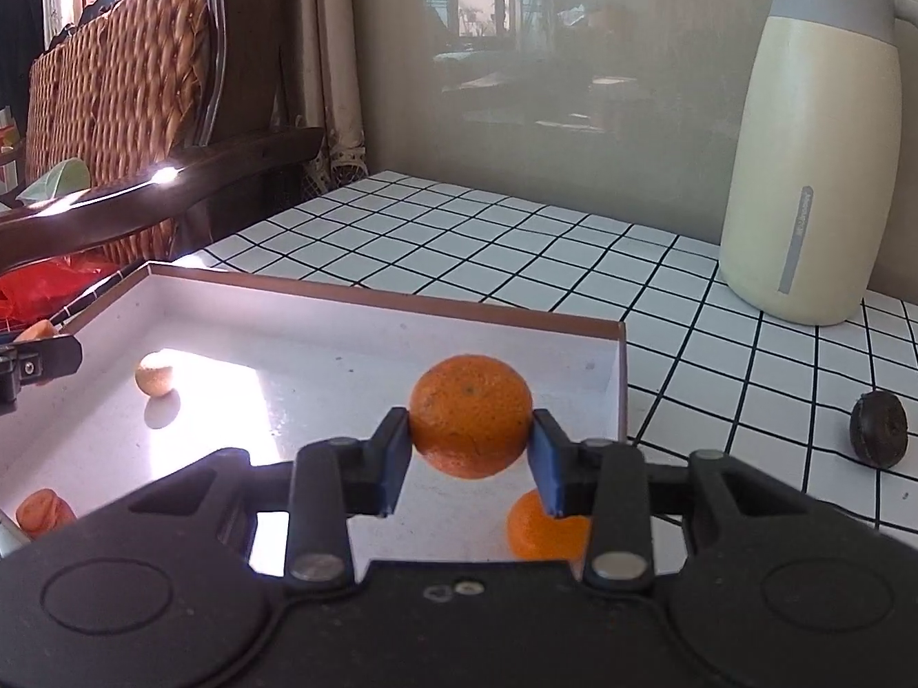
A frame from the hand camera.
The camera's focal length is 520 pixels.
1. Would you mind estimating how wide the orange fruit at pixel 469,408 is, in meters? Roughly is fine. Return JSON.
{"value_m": 0.03}
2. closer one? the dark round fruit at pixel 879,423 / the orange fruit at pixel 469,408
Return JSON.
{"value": "orange fruit"}
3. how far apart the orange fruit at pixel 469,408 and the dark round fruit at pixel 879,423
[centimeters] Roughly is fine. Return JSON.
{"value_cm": 23}
